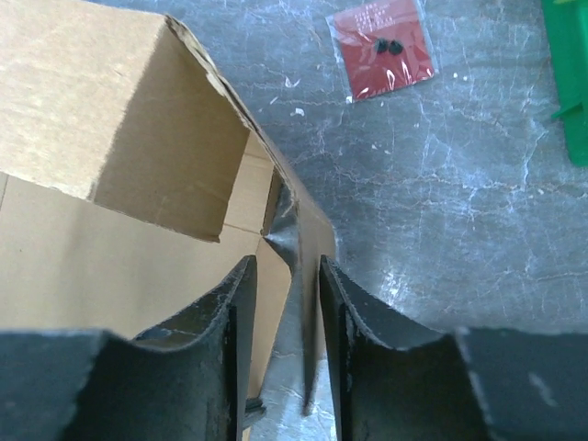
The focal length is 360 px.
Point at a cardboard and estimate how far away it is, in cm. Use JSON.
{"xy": [80, 161], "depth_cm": 13.1}
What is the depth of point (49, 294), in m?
0.321
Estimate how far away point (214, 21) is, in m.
0.296
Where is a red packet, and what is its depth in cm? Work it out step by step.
Pixel: (374, 73)
Opposite edges: (341, 57), (424, 36)
Size in pixels = √((424 - 341)² + (57 - 36)²) = 86 px
True size ≈ 6.2 cm
Distance = focal length × true size / size in pixels = 360 × 6.2 / 86 = 26.0 cm
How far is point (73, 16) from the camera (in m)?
0.145
